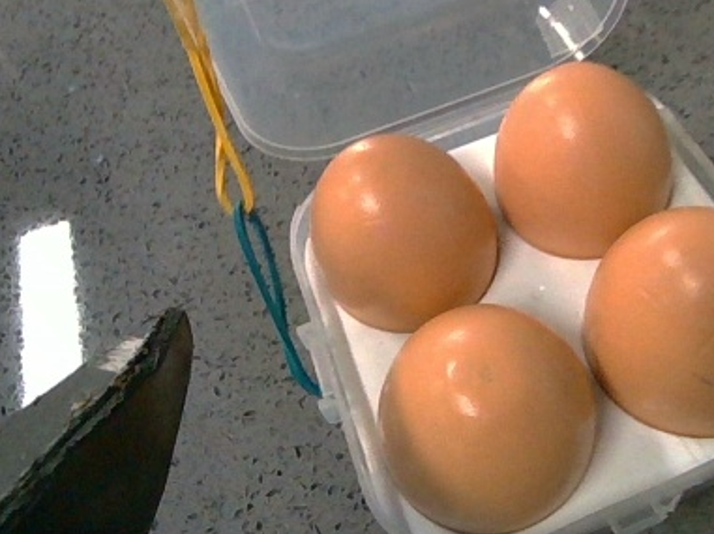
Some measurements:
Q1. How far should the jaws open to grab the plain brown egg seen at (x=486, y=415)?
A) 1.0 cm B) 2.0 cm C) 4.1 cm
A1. C

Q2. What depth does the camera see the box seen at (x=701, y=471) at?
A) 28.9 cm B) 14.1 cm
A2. B

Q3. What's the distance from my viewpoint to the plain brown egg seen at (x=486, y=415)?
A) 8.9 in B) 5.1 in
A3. B

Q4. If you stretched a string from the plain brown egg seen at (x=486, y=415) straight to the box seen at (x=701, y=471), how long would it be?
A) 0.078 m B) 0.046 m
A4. B

